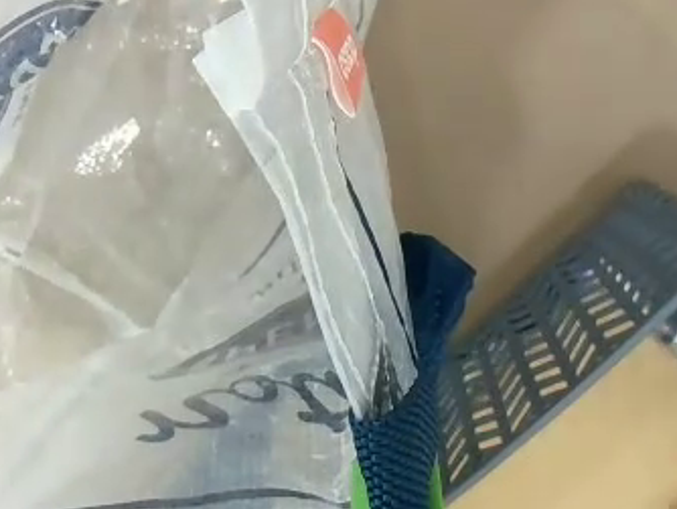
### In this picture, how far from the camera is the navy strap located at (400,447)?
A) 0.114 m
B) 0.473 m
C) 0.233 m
A

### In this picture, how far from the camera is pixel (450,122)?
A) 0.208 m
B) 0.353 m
B

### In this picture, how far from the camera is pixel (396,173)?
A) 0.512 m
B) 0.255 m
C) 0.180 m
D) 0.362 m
D

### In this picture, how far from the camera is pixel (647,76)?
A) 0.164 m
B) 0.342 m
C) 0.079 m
B

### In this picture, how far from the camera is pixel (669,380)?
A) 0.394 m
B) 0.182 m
A

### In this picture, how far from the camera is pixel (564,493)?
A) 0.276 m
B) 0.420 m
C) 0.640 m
B

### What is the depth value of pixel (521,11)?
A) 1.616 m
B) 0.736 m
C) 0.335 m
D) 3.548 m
C

